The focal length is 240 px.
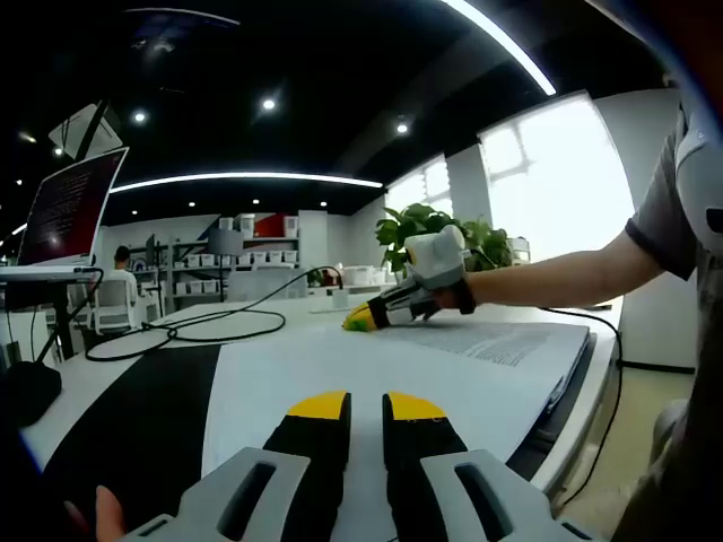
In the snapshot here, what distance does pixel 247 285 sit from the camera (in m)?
1.289

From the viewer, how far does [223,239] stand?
291.2 cm

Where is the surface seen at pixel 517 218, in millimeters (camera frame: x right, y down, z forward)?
(1695, -753, 2221)

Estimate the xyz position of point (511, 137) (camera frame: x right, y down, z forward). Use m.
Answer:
(1.728, -1.779, 2.063)

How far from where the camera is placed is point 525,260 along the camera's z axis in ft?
3.719

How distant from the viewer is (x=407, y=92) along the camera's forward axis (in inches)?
76.51

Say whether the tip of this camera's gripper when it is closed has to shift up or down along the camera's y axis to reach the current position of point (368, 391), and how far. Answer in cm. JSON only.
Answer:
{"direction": "down", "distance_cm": 2.2}

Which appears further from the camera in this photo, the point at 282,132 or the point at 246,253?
the point at 246,253

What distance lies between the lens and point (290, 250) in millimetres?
4948

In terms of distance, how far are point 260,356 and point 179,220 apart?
609.7cm

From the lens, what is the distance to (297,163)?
11.508 feet

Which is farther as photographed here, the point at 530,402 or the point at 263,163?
the point at 263,163

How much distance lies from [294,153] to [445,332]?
3.800 m

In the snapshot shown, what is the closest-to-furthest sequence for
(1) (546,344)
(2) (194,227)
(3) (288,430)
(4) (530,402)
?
1. (3) (288,430)
2. (4) (530,402)
3. (1) (546,344)
4. (2) (194,227)

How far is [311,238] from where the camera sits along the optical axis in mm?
5100

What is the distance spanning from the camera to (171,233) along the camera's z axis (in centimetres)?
409.9

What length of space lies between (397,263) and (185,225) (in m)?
5.721

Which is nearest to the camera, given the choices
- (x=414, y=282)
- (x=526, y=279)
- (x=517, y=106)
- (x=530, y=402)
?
(x=530, y=402)

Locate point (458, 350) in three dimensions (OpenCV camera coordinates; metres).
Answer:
(0.087, 0.062, 0.210)

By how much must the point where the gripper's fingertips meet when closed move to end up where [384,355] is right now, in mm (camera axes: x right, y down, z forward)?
(20, 17, 100)

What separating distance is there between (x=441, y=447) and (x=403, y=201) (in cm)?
427.5

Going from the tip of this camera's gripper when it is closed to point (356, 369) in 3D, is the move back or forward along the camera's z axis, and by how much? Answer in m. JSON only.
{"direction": "forward", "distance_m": 0.069}

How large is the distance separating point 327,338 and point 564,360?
27.2 cm

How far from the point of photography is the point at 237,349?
0.839ft

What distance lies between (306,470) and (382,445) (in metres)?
0.056

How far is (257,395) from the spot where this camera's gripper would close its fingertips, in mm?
84
